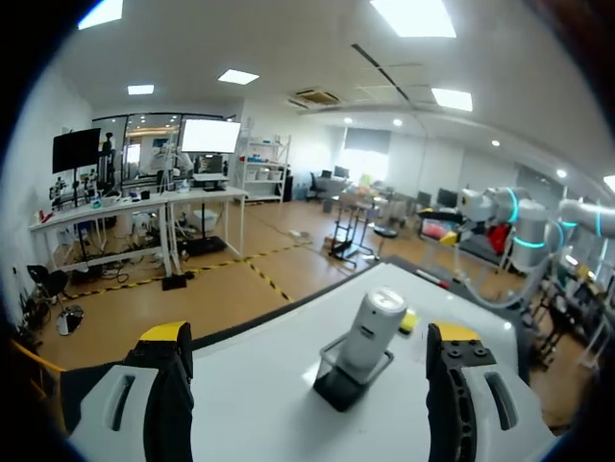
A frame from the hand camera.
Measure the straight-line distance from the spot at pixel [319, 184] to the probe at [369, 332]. In the real scene, the spot at pixel [319, 184] and the probe at [369, 332] are separated by 5.69 m, point to point.
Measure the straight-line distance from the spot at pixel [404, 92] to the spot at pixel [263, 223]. In the real scene, the spot at pixel [404, 92] and the spot at pixel [263, 223] are separated by 3.30 m, point to point.
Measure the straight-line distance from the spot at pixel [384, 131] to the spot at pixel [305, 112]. In the real scene, the spot at pixel [384, 131] and the spot at pixel [305, 112] are separated by 2.16 m, point to point.
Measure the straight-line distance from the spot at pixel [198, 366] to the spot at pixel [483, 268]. In the real scene, the spot at pixel [198, 366] and the spot at pixel [483, 268] are separated by 1.67 m, point to point.
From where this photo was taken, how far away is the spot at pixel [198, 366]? The distance from the camera to the spot at pixel [198, 366] is 0.25 m.
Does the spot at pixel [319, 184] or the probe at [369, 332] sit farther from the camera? Looking at the spot at pixel [319, 184] and the probe at [369, 332], the one further back is the spot at pixel [319, 184].
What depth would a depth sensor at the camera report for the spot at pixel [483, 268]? The depth of the spot at pixel [483, 268] is 1.09 m.
